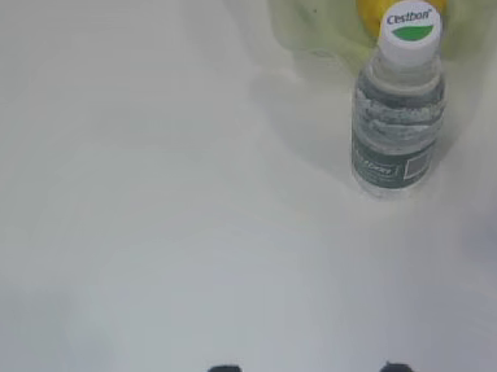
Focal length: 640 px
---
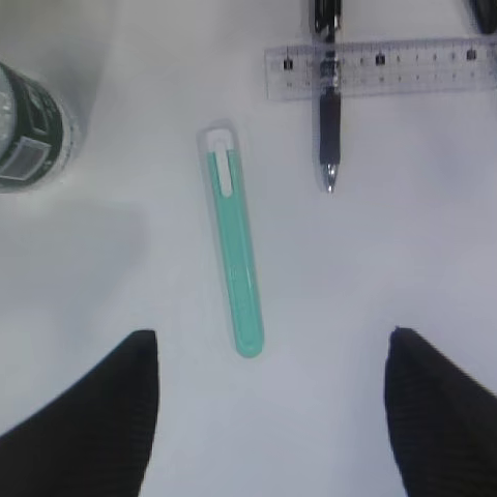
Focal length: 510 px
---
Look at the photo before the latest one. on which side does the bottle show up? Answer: right
